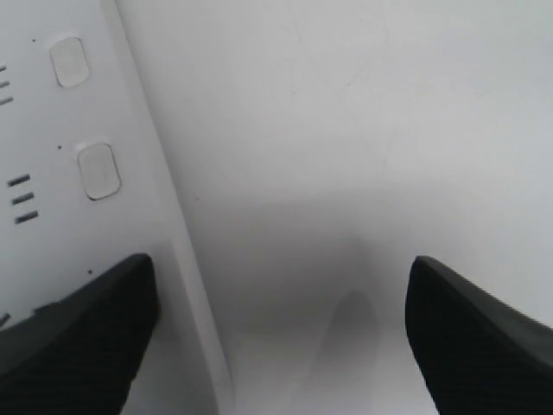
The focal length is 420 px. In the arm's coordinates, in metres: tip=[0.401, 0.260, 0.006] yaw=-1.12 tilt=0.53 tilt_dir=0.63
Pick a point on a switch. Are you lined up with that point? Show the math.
Switch: pixel (100, 177)
Spot straight below the gripper: (286, 299)
Offset right in the image ≈ -0.056 m
Offset up in the image ≈ 0.037 m
Image right, in the arm's axes = (cos(yaw), sin(yaw)) = (cos(-1.12), sin(-1.12)) = (0.436, -0.900)
Image up, in the arm's axes = (-sin(yaw), cos(yaw)) = (0.900, 0.436)
Move = offset right × image right + offset up × image up = -0.056 × (0.436, -0.900) + 0.037 × (0.900, 0.436) = (0.009, 0.067) m
New position = tip + move = (0.401, 0.260) + (0.009, 0.067) = (0.410, 0.327) m
Distance to move = √(0.009² + 0.067²) = 0.068 m
Lined up (within 0.02 m)? 0.068 ≥ 0.02, so no
